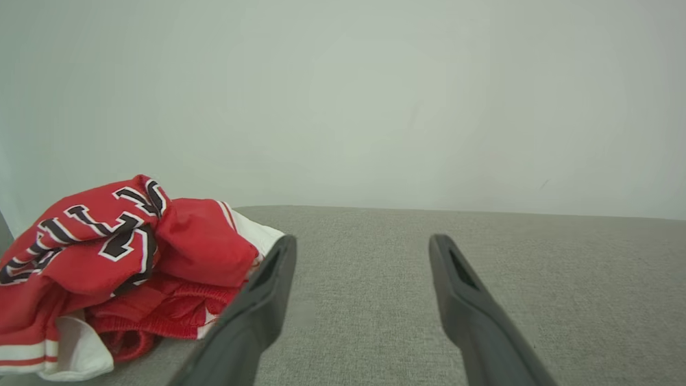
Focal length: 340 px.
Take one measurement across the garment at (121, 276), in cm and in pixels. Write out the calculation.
Real size ~ 12.1 cm
Endpoints: (90, 190), (148, 349)
Size in pixels = sqrt((148 - 90)**2 + (349 - 190)**2) = 169 px
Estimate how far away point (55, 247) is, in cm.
20.2
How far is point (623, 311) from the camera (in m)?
0.270
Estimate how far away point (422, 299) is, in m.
0.287
